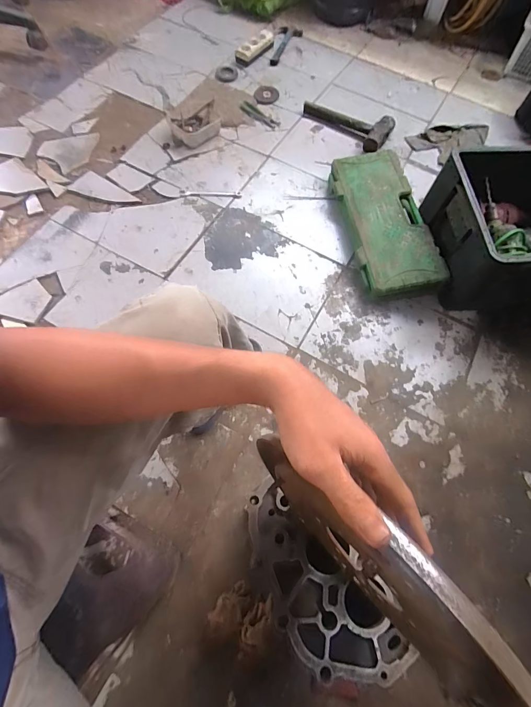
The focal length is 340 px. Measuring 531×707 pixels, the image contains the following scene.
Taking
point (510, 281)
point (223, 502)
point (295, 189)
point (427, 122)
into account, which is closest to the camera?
point (223, 502)

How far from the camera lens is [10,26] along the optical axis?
122.6cm

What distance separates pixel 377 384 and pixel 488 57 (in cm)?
152.3

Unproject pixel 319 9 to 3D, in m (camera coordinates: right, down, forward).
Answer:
(0.232, -1.474, 1.467)

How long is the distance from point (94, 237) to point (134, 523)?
29.40 inches

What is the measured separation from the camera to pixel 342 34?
141.6 cm

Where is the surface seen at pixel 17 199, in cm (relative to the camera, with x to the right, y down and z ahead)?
(-73.1, -45.5, 100.9)

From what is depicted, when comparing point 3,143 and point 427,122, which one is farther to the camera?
point 427,122

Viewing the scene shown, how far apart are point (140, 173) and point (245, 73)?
2.076ft

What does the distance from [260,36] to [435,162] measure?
0.867m

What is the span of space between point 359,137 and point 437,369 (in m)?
0.848

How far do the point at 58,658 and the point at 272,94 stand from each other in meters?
1.577

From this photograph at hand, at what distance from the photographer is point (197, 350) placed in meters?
0.257

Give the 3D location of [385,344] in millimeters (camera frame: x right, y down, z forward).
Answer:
(310, -24, 883)

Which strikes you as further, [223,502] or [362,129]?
[362,129]

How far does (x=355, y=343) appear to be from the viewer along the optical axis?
0.881 metres

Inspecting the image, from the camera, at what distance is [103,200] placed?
103.0cm

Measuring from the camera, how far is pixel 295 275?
0.957m

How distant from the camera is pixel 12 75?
4.009 ft

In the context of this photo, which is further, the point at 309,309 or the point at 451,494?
the point at 309,309

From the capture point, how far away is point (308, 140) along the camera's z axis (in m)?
1.180

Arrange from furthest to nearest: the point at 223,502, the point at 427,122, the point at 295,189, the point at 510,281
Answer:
the point at 427,122 → the point at 295,189 → the point at 510,281 → the point at 223,502

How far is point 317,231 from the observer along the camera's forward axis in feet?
3.341
